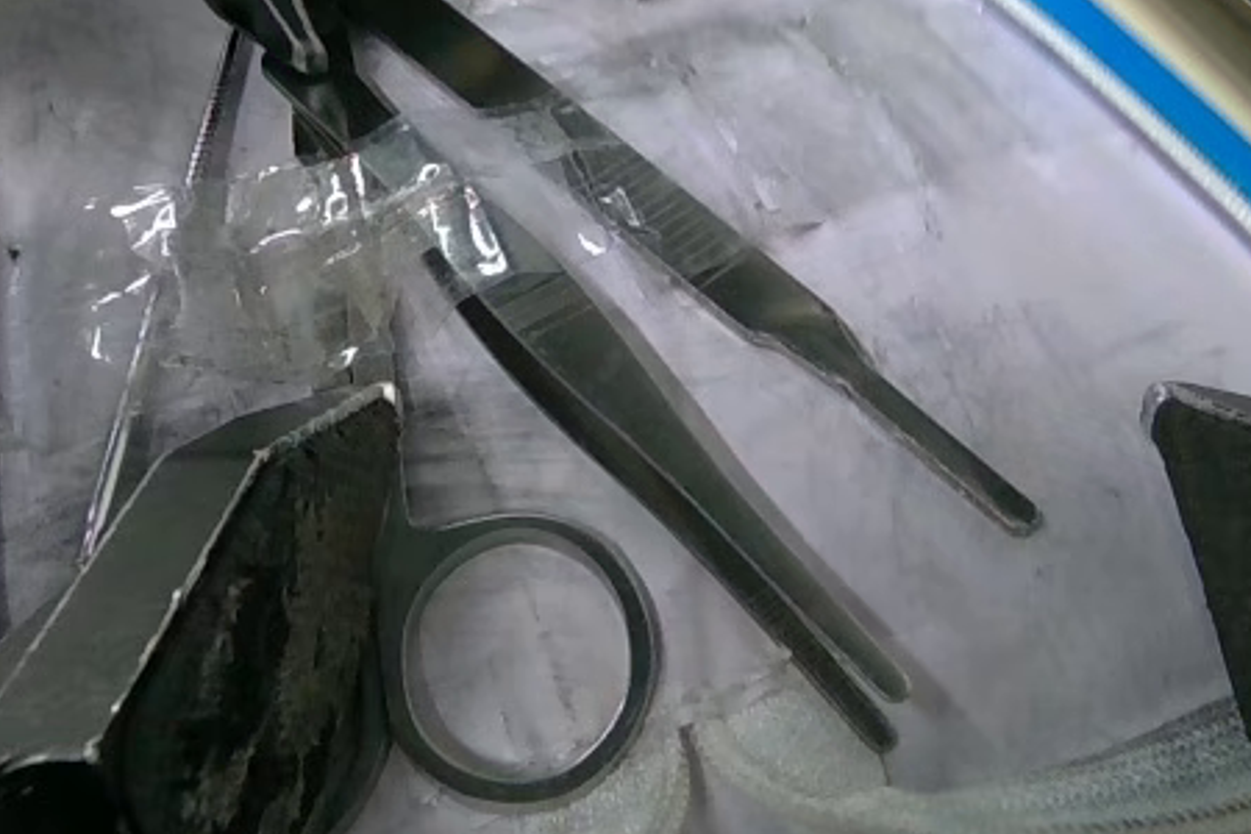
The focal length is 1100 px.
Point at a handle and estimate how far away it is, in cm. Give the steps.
Location: (421, 557)
Edge pixels: (492, 802), (531, 515)
Size in the image = sqrt((531 - 492)^2 + (802 - 515)^2) = 290 px
Real size ≈ 2.6 cm
Depth = focal length * real size / size in the image = 1100 * 2.6 / 290 = 9.9 cm
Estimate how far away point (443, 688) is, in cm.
9.8
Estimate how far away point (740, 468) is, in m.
0.110
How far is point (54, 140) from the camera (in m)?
0.131
